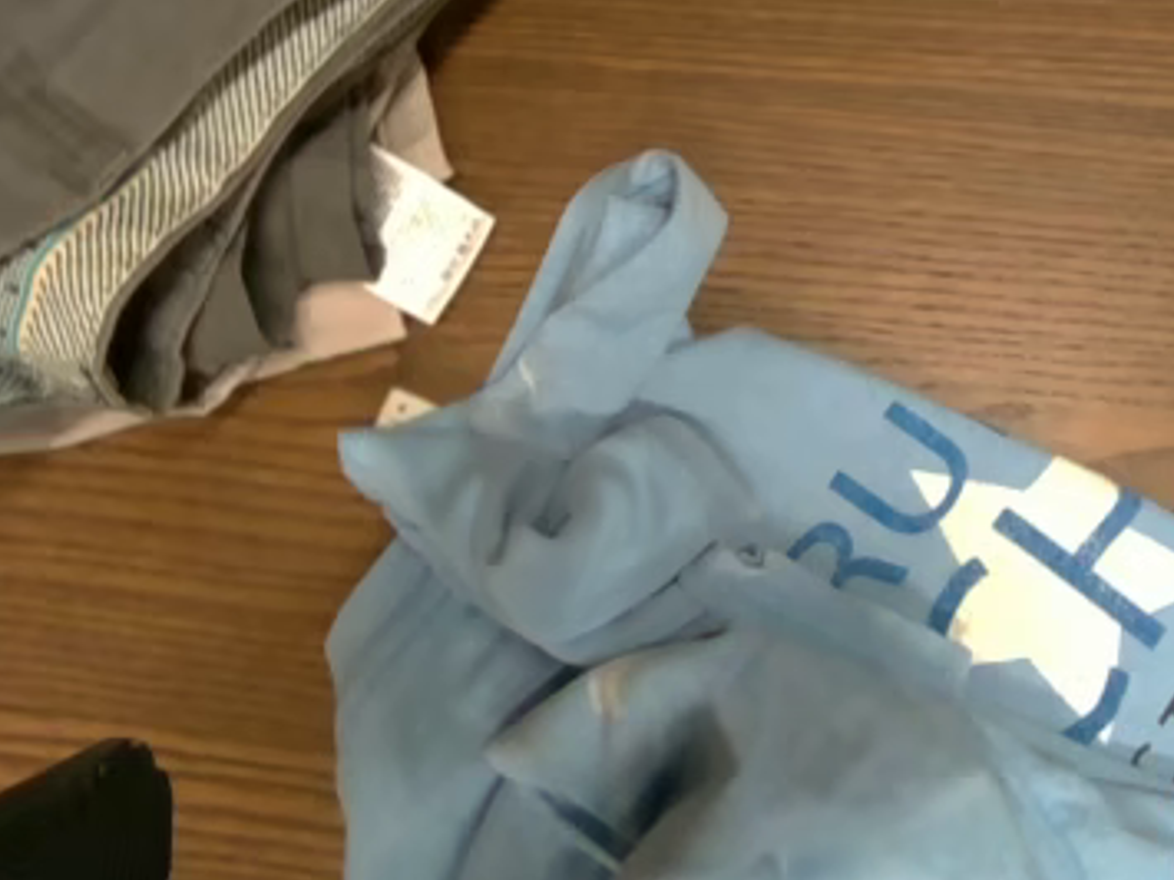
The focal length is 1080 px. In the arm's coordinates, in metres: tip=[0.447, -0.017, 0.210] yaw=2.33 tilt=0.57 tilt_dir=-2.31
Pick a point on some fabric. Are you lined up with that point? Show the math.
Fabric: at (808, 679)
Going straight down, the gripper lands at: (710, 627)
Offset right in the image ~ 0.026 m
Offset up in the image ~ -0.013 m
Image right, in the arm's axes = (cos(yaw), sin(yaw)) = (cos(2.33), sin(2.33)) = (-0.688, 0.725)
Image up, in the arm's axes = (-sin(yaw), cos(yaw)) = (-0.725, -0.688)
Move = offset right * image right + offset up * image up = 0.026 * (-0.688, 0.725) + (-0.013) * (-0.725, -0.688) = (-0.008, 0.028) m
Goal = tip + move = (0.447, -0.017) + (-0.008, 0.028) = (0.439, 0.011) m
Length of the move = sqrt((-0.008)**2 + 0.028**2) = 0.029 m
Lined up (within 0.02 m)? 0.029 >= 0.02, so no
